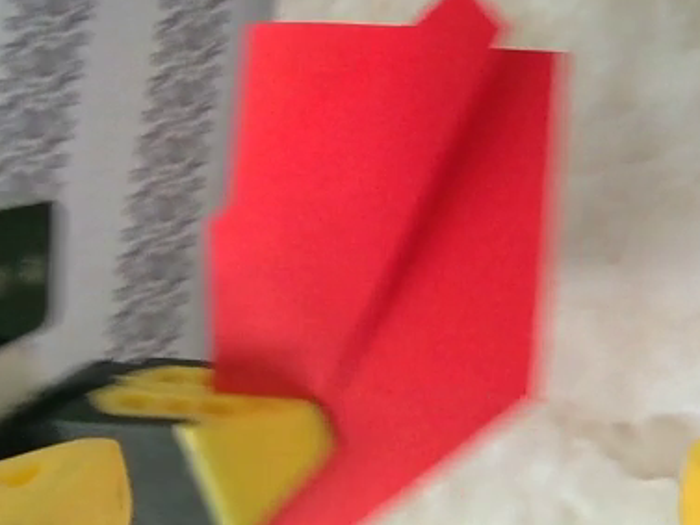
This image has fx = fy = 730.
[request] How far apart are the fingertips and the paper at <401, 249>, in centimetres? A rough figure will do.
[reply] 10
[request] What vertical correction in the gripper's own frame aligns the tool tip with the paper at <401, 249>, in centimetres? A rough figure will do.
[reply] down: 2
